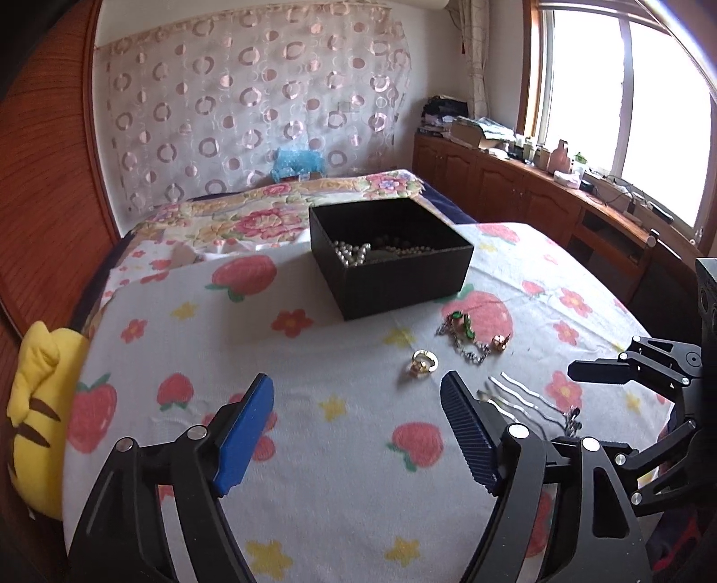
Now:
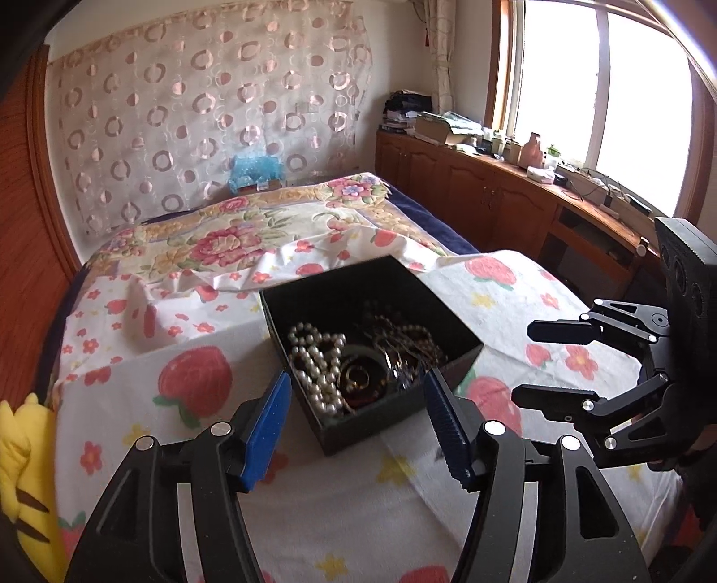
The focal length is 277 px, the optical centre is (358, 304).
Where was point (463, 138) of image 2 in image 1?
[496, 143]
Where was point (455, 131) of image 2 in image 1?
[488, 136]
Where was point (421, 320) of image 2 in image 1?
[425, 243]
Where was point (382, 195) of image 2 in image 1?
[417, 191]
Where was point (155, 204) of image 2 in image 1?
[199, 187]
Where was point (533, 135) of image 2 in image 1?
[562, 142]
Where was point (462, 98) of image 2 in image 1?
[497, 105]
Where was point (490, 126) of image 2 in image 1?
[521, 132]
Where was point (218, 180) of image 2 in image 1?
[261, 169]
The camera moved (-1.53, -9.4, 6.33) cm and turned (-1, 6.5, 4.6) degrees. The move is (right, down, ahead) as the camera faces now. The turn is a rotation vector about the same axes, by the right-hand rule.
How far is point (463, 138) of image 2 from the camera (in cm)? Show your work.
Match in image 1: (496, 143)
Lens distortion: too large to triangulate
Depth ≈ 140.9 cm
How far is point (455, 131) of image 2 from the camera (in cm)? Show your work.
Match in image 1: (488, 136)
Lens distortion: too large to triangulate
Depth ≈ 133.2 cm
